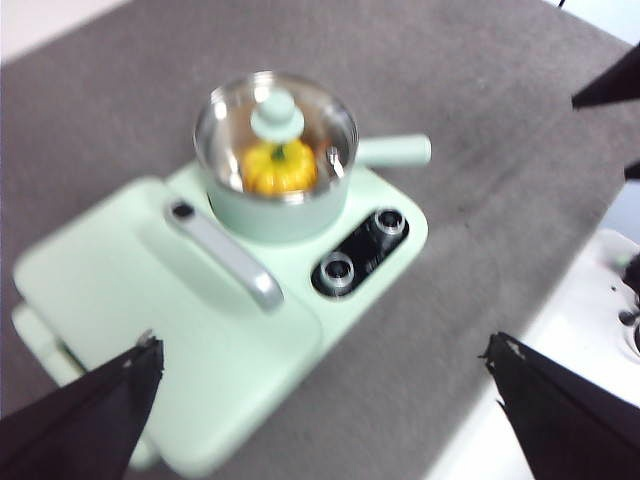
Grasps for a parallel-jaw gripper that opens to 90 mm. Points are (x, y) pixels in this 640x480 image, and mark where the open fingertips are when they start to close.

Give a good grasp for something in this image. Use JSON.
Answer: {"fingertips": [[207, 275], [244, 242]]}

